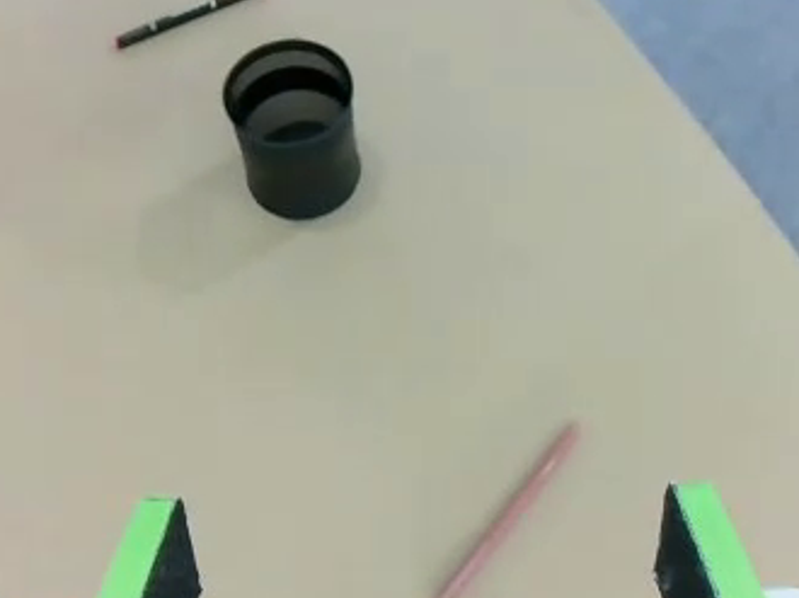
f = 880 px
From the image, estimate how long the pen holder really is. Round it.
12 centimetres
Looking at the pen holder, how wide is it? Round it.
7 centimetres
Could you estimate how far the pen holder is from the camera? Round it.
58 centimetres
